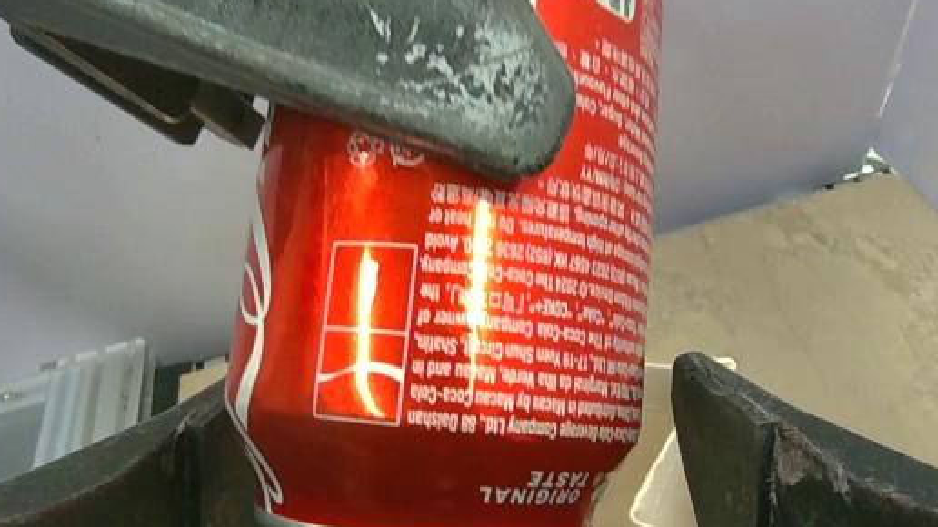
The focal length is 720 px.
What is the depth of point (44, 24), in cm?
9.9
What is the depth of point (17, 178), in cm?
53.2
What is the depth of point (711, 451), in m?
0.125
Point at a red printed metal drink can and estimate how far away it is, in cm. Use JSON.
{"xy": [433, 386], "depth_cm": 8.9}
